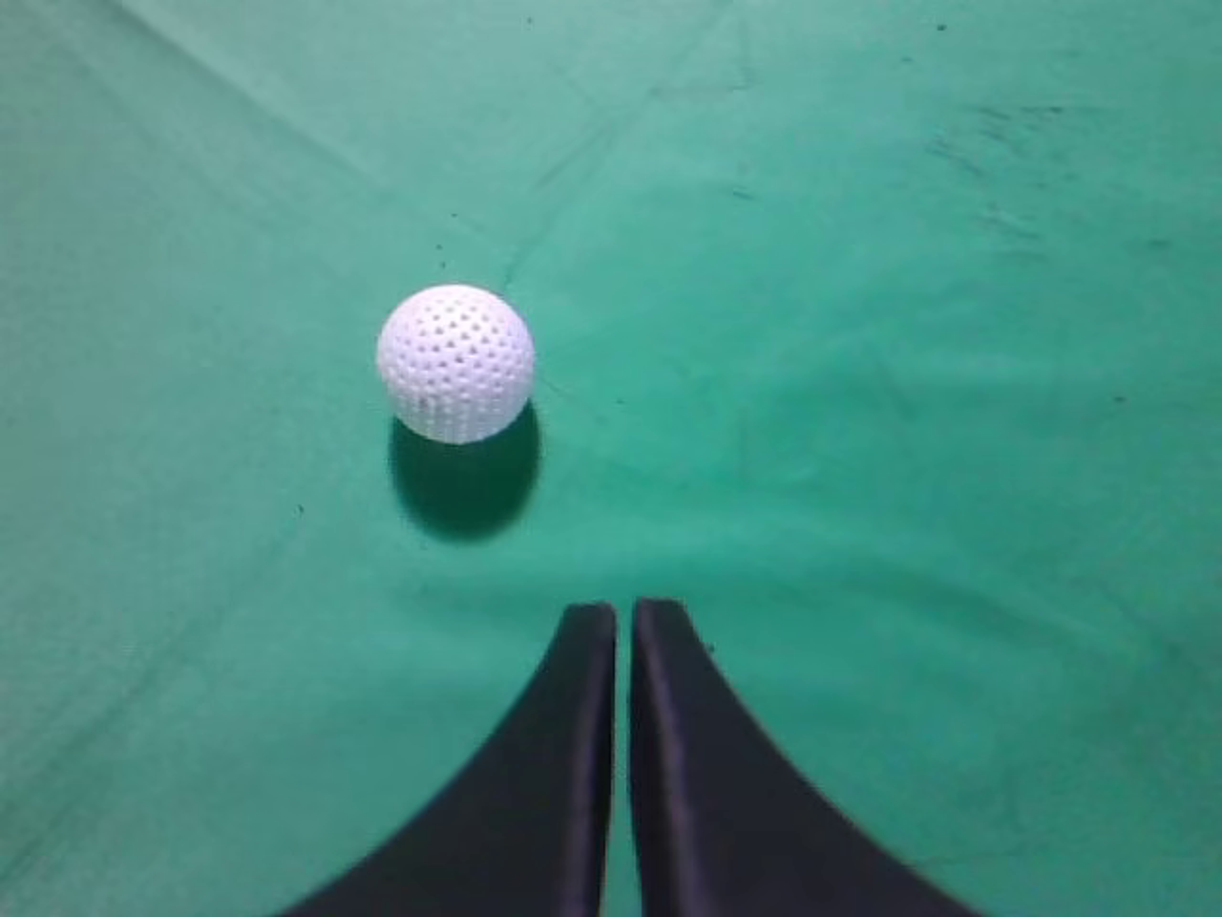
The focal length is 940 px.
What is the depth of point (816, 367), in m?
0.27
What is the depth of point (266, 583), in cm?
24.5
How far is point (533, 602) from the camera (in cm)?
24.6
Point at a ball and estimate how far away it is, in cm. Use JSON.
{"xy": [455, 348], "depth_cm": 22.2}
